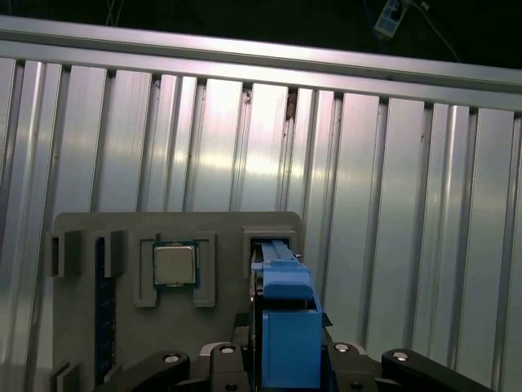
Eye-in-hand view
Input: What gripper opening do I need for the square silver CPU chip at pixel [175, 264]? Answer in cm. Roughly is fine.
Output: Around 3 cm across.
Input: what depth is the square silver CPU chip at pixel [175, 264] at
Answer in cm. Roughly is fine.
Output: About 26 cm.
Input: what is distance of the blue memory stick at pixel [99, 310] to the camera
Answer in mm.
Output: About 249 mm from the camera.
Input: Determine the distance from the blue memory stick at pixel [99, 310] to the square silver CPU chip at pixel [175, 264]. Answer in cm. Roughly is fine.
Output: It comes to 7 cm.
